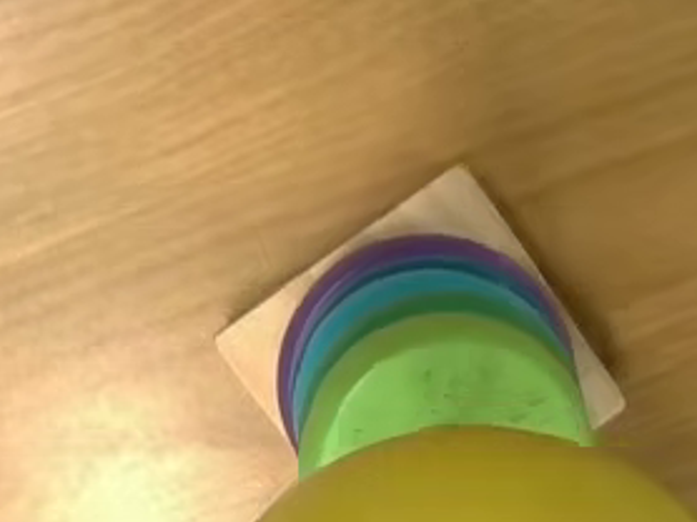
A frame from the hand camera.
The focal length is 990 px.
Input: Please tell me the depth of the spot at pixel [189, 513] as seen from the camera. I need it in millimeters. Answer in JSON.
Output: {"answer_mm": 293}
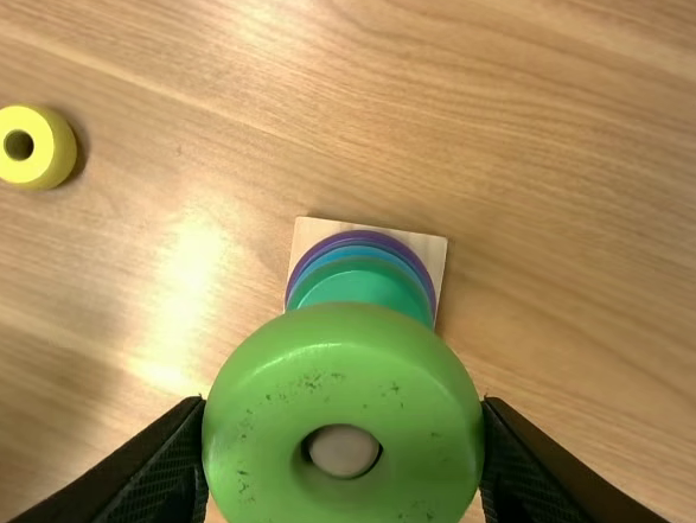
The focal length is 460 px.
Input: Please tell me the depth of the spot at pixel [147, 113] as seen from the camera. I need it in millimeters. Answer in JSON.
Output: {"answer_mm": 266}
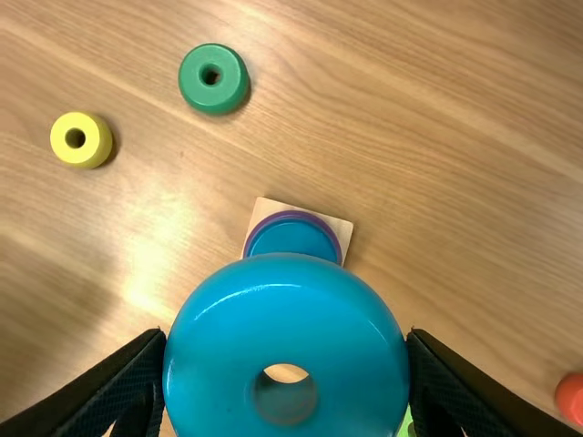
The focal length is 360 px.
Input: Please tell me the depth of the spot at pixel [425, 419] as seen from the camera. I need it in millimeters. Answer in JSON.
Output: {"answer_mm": 80}
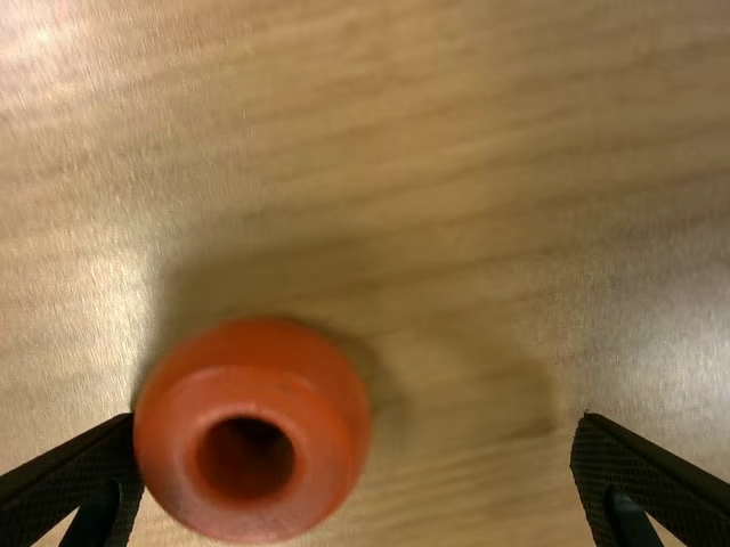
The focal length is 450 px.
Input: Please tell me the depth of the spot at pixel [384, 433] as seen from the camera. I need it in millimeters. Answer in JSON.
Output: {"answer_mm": 100}
